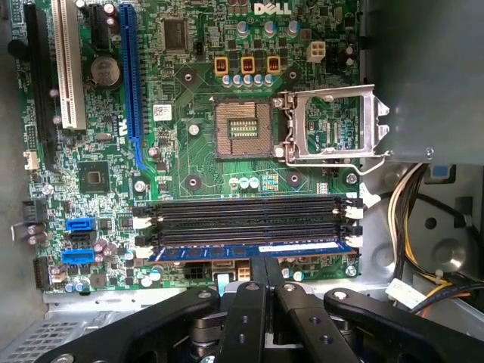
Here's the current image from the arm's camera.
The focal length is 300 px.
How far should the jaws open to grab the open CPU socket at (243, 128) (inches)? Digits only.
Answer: 1.6
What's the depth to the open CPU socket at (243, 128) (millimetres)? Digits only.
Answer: 218
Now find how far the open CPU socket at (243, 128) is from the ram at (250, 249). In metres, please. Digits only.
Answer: 0.086
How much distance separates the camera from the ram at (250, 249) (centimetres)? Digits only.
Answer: 20.5
